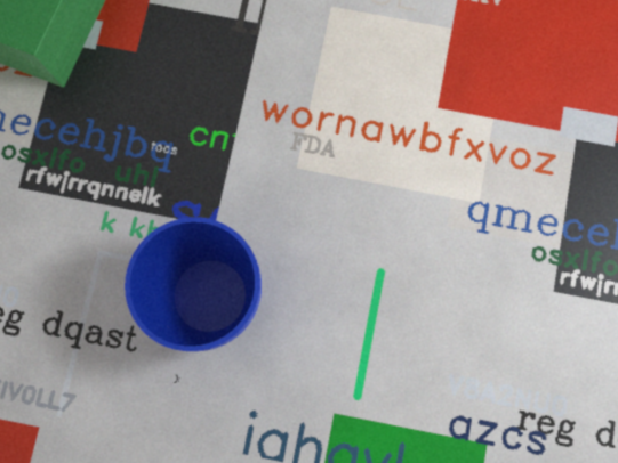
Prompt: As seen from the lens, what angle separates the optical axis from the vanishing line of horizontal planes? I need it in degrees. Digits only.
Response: 79

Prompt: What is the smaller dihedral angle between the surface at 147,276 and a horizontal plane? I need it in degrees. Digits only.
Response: 81

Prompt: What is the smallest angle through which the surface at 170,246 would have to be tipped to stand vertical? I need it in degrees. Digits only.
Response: 10

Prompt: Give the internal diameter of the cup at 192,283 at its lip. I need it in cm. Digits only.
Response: 6.5

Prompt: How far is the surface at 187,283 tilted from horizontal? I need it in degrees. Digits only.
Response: 0

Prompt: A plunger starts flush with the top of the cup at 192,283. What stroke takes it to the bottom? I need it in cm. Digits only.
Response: 5.9

